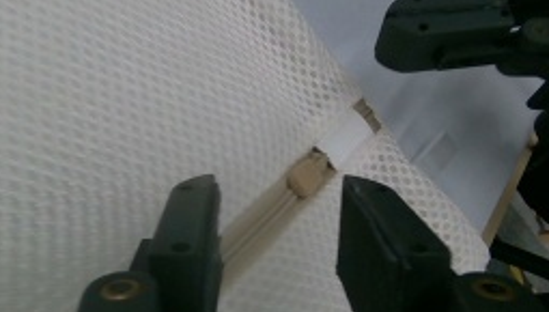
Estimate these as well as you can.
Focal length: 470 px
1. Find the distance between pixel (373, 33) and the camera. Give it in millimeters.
236 millimeters
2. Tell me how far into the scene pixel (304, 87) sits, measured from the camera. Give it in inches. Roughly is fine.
8 inches
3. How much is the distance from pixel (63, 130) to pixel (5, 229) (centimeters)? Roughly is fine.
3 centimeters
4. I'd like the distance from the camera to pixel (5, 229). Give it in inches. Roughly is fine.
5 inches
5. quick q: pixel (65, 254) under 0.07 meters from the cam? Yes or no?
no
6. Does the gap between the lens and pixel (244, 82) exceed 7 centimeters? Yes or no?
yes
